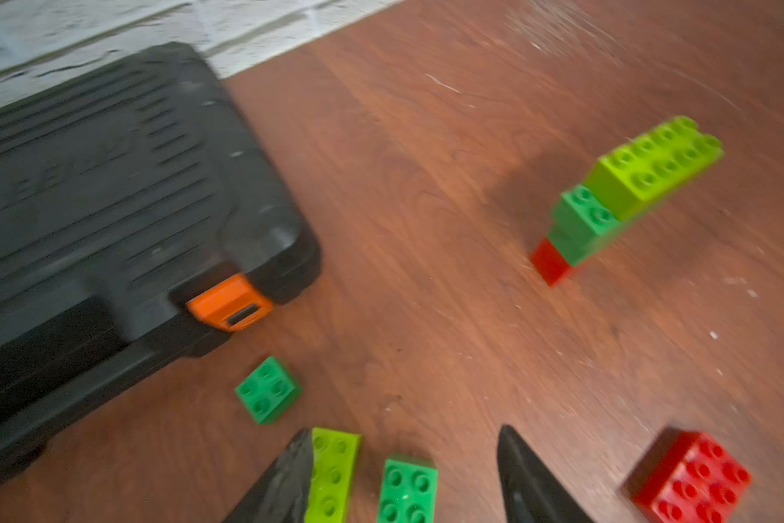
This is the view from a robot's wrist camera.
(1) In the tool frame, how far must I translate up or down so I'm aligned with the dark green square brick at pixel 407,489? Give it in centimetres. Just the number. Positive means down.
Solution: +9.8
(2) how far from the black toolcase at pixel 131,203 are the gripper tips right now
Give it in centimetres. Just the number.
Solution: 25.7
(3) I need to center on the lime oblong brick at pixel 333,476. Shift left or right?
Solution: left
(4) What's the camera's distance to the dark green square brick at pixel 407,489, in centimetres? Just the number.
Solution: 17.3
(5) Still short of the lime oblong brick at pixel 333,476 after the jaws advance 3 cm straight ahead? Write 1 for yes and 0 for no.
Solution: 1
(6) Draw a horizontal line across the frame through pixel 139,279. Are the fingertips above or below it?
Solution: below
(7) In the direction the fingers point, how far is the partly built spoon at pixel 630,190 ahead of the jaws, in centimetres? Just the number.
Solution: 10.0
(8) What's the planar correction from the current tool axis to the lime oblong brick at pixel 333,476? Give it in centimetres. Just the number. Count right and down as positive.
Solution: (-4.9, +11.2)
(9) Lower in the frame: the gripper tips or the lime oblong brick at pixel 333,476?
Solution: the lime oblong brick at pixel 333,476
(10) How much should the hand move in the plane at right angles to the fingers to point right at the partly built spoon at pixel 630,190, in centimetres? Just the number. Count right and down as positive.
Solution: (+12.3, -5.1)
